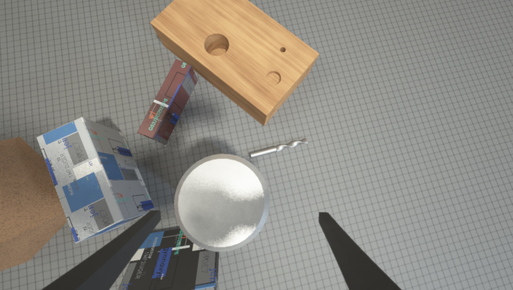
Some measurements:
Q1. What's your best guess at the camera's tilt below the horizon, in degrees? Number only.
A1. 80

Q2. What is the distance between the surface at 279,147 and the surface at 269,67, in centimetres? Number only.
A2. 10

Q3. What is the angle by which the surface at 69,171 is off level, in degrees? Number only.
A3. 0

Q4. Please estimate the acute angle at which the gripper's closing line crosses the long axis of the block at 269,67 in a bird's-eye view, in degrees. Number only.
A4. 39

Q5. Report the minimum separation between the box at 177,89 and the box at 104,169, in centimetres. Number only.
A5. 3

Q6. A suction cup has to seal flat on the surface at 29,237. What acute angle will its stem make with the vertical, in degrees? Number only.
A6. 90

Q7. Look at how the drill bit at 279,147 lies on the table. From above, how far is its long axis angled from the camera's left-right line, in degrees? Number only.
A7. 15

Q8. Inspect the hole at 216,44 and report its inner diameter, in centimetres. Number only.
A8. 3

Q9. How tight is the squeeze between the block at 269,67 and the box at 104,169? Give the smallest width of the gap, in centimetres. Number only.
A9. 12

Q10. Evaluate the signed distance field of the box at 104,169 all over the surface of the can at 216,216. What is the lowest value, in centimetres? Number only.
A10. 6

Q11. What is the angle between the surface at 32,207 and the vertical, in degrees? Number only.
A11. 35

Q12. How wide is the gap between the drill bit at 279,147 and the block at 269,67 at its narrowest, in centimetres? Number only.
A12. 3

